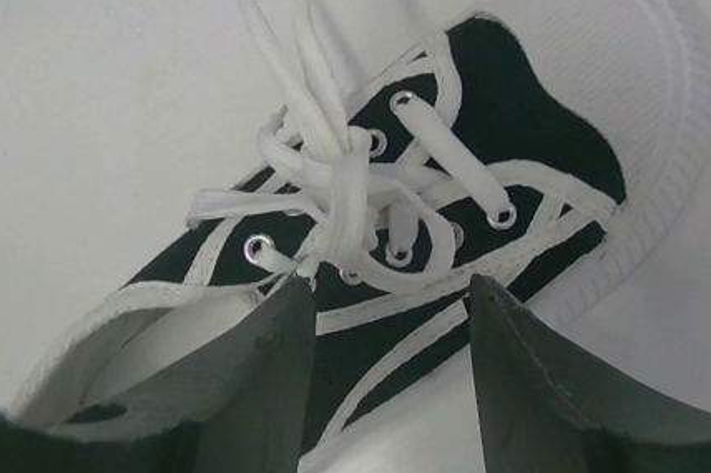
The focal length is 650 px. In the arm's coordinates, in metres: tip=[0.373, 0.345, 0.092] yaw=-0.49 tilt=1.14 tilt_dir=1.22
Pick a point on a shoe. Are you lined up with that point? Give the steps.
Shoe: pixel (525, 150)
Spot straight below the gripper: (422, 305)
Error right in the picture: about 0.029 m
Error up in the picture: about 0.044 m
Picture right, in the arm's axes = (cos(yaw), sin(yaw)) = (cos(-0.49), sin(-0.49)) = (0.882, -0.471)
Picture up, in the arm's axes = (-sin(yaw), cos(yaw)) = (0.471, 0.882)
Move = error right * picture right + error up * picture up = 0.029 * (0.882, -0.471) + 0.044 * (0.471, 0.882) = (0.046, 0.025) m
Target = tip + move = (0.373, 0.345) + (0.046, 0.025) = (0.419, 0.370) m
Length of the move = sqrt(0.046^2 + 0.025^2) = 0.052 m
Lined up (within 0.02 m)? 0.052 >= 0.02, so no
